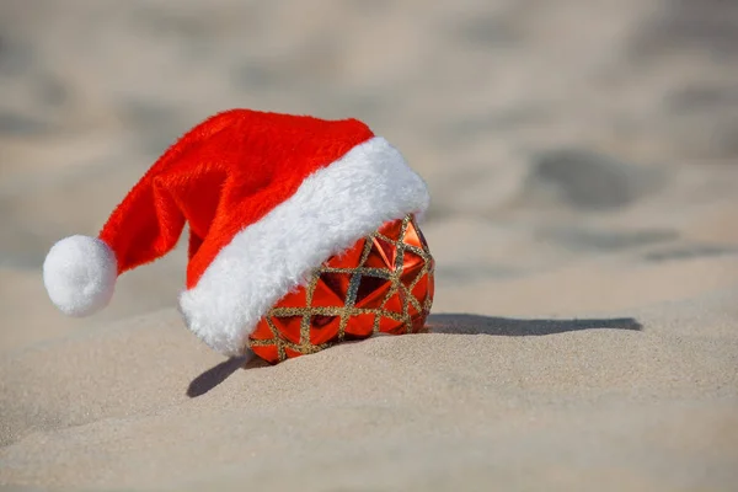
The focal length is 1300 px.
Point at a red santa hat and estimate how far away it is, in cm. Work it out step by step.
Position in the image: (242, 217)
Edges: (47, 290), (401, 158)
Size in the image = √((401 - 47)² + (290 - 158)²) = 378 px
Actual size ≈ 15.2 cm
Distance from the camera = focal length × actual size / size in the image = 1300 × 15.2 / 378 = 52.3 cm
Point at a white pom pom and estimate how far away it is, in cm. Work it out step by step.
Position in the image: (80, 274)
Edges: (76, 315), (84, 236)
Size in the image = √((84 - 76)² + (315 - 236)²) = 79 px
Actual size ≈ 3.2 cm
Distance from the camera = focal length × actual size / size in the image = 1300 × 3.2 / 79 = 52.7 cm
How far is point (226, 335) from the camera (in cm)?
52.0
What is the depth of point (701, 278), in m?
0.74
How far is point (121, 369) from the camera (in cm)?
61.2
